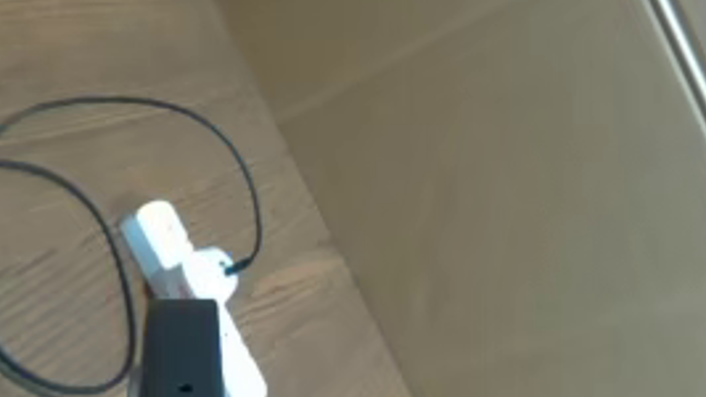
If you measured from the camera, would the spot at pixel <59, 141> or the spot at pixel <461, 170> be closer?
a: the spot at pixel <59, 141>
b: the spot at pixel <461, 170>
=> a
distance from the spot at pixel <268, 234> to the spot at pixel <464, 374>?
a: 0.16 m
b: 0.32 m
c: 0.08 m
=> b
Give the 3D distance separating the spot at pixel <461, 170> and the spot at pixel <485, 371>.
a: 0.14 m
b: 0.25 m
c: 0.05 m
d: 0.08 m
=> b
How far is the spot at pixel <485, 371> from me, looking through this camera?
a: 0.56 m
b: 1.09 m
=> b
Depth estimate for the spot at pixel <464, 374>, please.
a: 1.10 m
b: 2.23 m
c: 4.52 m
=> a
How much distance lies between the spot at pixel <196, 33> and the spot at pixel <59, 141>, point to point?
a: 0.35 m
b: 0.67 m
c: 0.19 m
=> a
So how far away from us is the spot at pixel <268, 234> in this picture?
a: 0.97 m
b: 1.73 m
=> a
